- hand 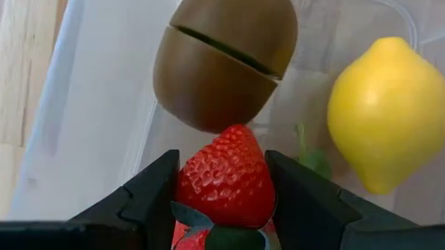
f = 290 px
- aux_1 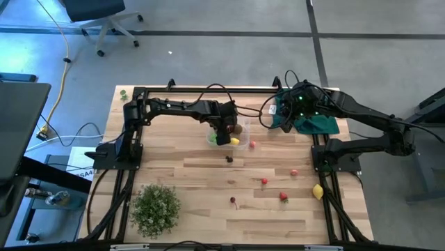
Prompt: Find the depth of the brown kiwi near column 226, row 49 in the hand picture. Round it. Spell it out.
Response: ten centimetres

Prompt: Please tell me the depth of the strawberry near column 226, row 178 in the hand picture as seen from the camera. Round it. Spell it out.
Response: nine centimetres

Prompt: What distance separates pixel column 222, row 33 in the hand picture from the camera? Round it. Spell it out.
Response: ten centimetres

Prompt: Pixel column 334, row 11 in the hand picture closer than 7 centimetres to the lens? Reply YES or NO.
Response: NO

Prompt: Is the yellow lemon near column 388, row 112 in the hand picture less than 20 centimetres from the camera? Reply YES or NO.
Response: YES

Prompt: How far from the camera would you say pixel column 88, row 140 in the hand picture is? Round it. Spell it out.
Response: fifteen centimetres

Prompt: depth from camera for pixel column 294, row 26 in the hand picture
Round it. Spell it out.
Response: eleven centimetres

